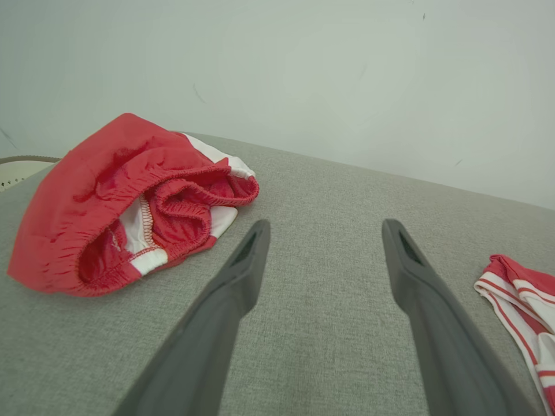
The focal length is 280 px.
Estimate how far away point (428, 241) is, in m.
0.277
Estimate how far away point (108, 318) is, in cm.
16.1
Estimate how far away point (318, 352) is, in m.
0.168
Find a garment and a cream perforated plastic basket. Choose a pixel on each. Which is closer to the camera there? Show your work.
Garment: pixel (136, 198), depth ≈ 18.6 cm
Cream perforated plastic basket: pixel (7, 171), depth ≈ 56.8 cm
Comparison: 18.6 < 56.8
Answer: garment
